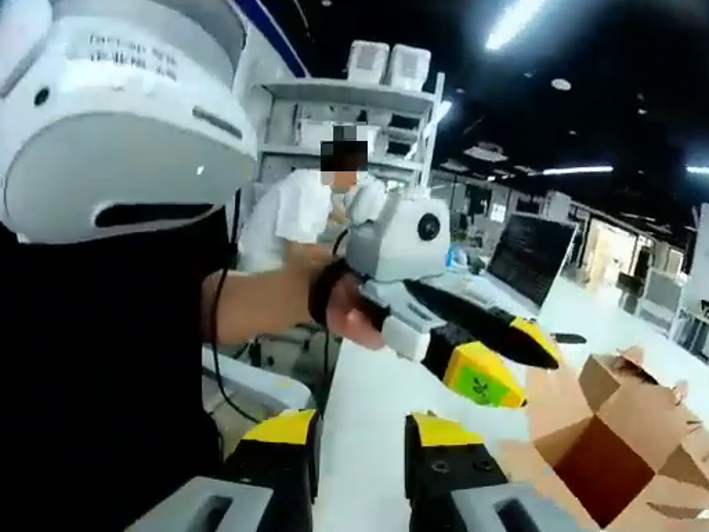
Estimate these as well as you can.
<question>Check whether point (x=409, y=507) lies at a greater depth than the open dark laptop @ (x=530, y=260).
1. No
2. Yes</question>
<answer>1</answer>
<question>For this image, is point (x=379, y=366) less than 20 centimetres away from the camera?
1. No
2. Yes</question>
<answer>1</answer>
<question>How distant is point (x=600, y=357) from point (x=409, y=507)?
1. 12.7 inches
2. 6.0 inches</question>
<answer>1</answer>
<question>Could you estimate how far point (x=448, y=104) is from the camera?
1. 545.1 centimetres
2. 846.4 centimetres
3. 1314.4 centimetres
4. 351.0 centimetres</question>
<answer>4</answer>
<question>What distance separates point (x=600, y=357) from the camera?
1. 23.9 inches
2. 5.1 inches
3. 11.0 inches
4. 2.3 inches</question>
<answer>3</answer>
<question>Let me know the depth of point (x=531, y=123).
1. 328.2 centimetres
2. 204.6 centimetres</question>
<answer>1</answer>
